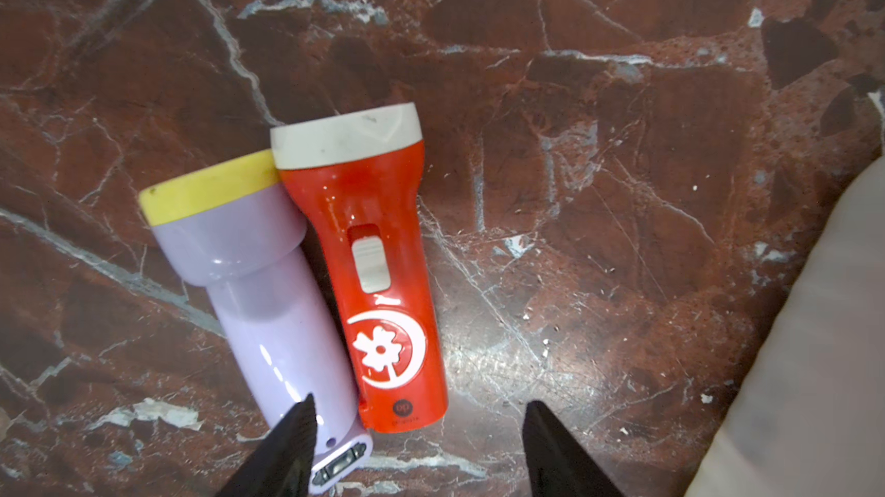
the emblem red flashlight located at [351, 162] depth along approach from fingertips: 3.1 centimeters.
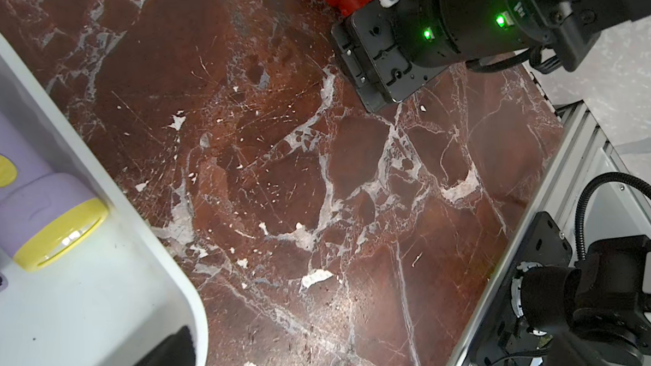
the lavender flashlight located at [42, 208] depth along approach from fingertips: 9.6 centimeters.
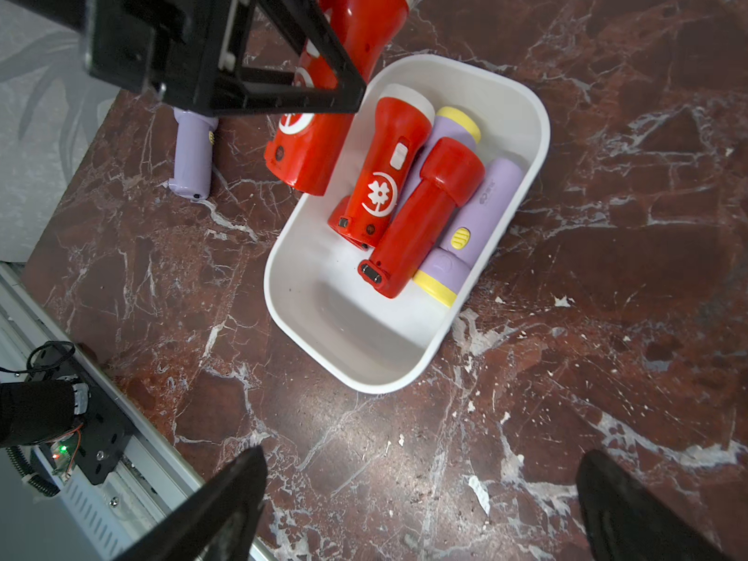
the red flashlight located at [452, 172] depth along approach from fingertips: 18.3 centimeters.
